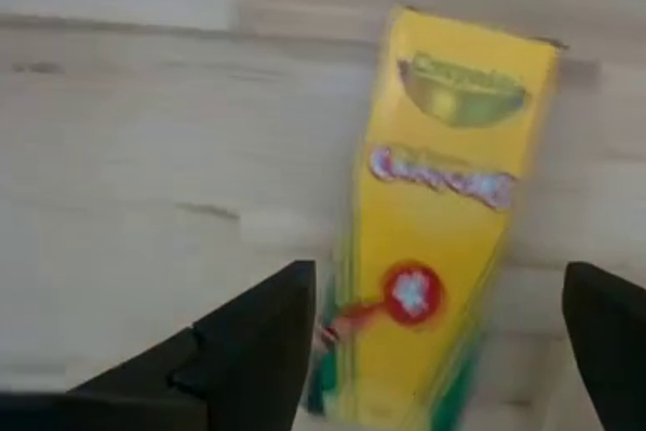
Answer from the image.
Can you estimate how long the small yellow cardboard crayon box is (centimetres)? 9.3
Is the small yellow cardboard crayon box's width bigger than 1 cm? Yes.
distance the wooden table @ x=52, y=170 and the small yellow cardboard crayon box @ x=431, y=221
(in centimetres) 9.7
